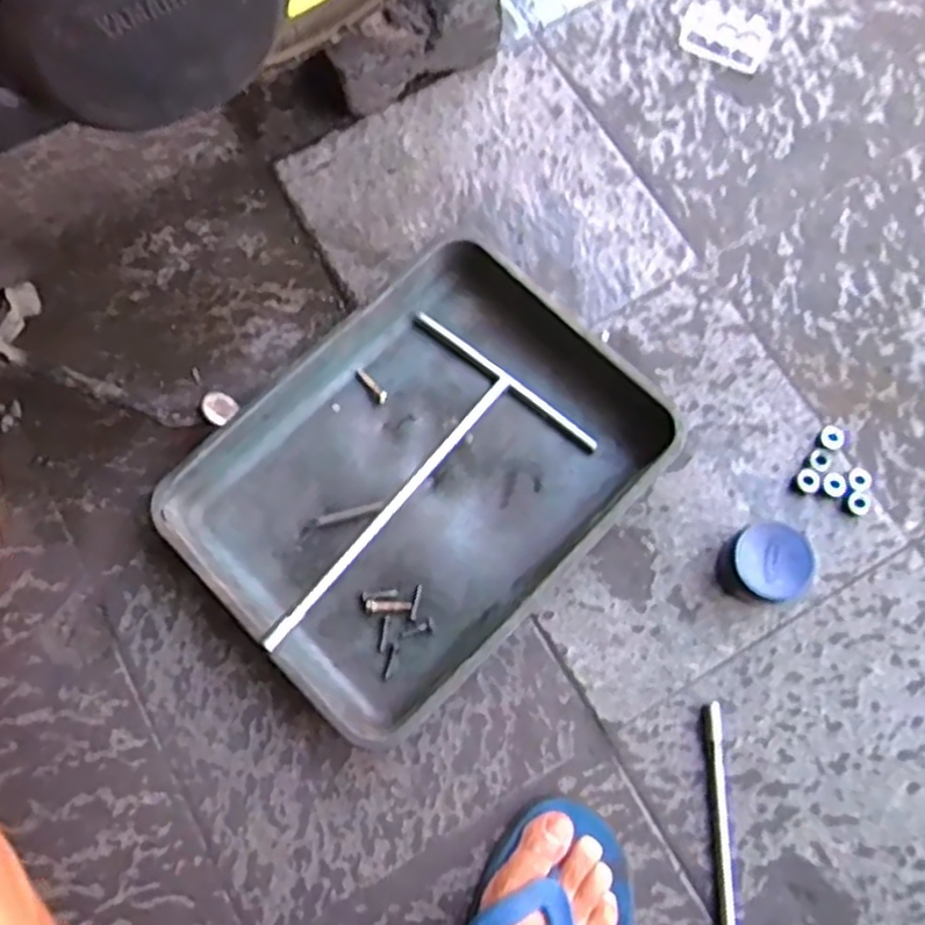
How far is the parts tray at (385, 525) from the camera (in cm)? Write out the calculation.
Edge pixels: (262, 650), (584, 328)
Actual span ≈ 36.6 cm
Apparent span = sqrt((584 - 262)^2 + (650 - 328)^2) = 455 px
Focal length ≈ 790 px
Depth = focal length * actual span / apparent span = 790 * 36.6 / 455 = 63.5 cm
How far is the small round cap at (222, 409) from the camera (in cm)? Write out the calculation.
Edge pixels: (204, 395), (230, 420)
Actual span ≈ 2.9 cm
Apparent span = sqrt((230 - 204)^2 + (420 - 395)^2) = 36 px
Depth = focal length * actual span / apparent span = 790 * 2.9 / 36 = 63.6 cm
